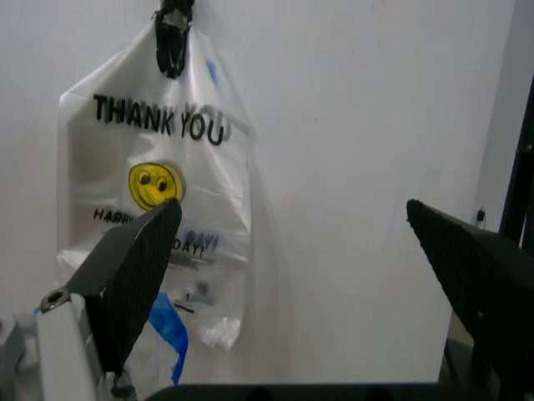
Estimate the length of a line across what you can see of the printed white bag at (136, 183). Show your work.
Actual size ≈ 30.2 cm
Edge pixels: (57, 183), (248, 185)
Size in the image = √((248 − 57)² + (185 − 183)²) = 191 px
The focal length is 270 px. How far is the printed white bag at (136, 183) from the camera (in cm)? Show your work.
Depth = focal length × actual size / size in the image = 270 × 30.2 / 191 = 42.7 cm
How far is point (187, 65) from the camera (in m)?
0.429
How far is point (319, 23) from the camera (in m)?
0.425
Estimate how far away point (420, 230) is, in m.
0.111
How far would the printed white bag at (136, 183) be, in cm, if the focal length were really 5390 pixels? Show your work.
Depth = focal length × actual size / size in the image = 5390 × 30.2 / 191 = 852.2 cm
